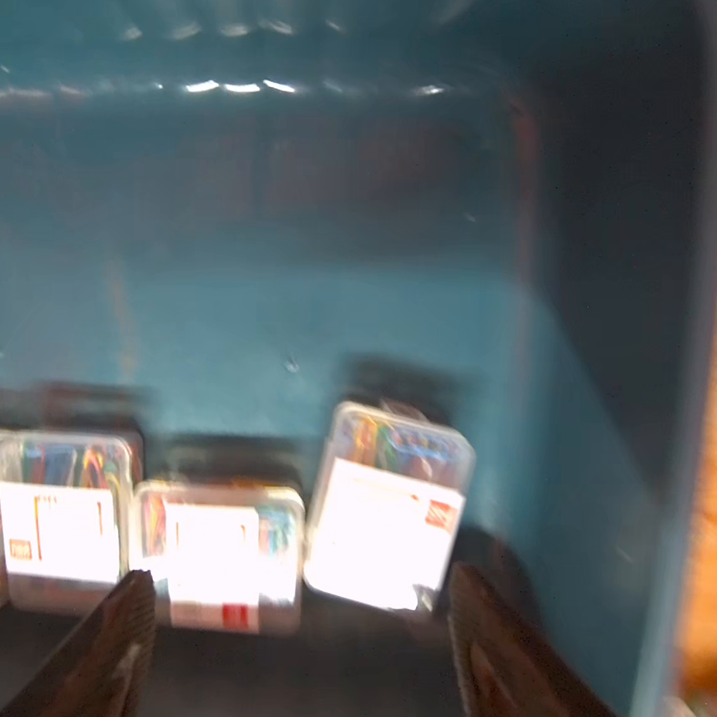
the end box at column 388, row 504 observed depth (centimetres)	16.5
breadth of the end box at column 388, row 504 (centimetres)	5.7
